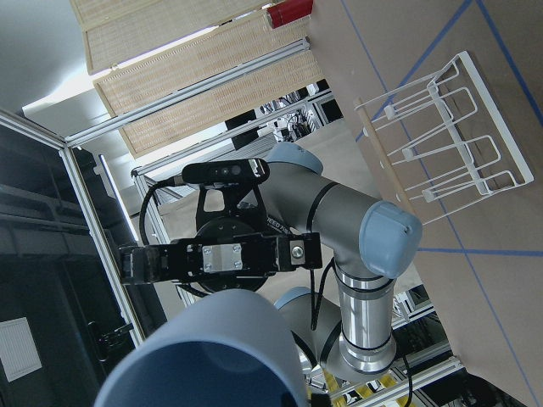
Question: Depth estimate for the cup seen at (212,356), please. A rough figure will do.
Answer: 0.23 m.

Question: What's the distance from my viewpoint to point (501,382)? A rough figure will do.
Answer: Close to 1.03 m.

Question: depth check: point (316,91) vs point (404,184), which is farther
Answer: Point (316,91), it's more distant.

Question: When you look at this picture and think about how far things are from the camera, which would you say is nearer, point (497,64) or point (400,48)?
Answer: Point (497,64) is closest.

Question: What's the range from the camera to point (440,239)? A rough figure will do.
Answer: 1.02 m.

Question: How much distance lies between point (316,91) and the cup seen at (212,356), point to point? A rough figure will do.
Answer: About 1.93 m.

